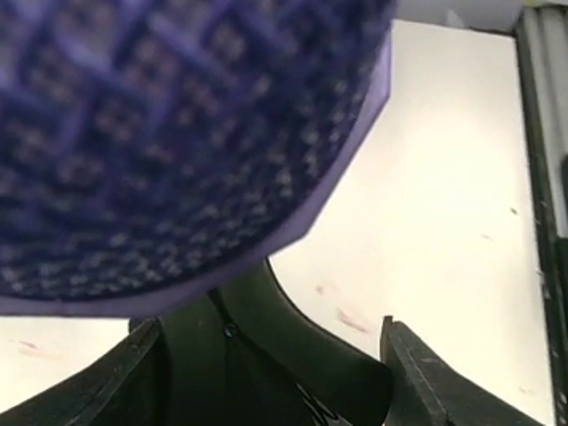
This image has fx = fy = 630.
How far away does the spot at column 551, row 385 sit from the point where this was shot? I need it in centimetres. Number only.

45.8

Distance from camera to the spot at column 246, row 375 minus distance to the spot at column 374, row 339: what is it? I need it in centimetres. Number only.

-33.9

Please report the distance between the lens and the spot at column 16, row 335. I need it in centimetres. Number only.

44.4

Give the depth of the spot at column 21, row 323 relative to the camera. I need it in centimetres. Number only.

45.0

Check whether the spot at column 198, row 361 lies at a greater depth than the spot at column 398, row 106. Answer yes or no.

No

